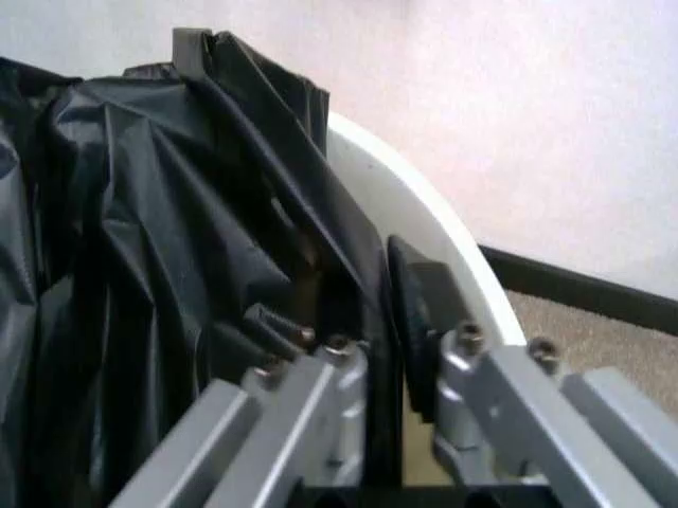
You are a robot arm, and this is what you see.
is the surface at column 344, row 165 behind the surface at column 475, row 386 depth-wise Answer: yes
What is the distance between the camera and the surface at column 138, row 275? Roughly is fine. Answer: 13 cm
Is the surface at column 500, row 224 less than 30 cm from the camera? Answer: no
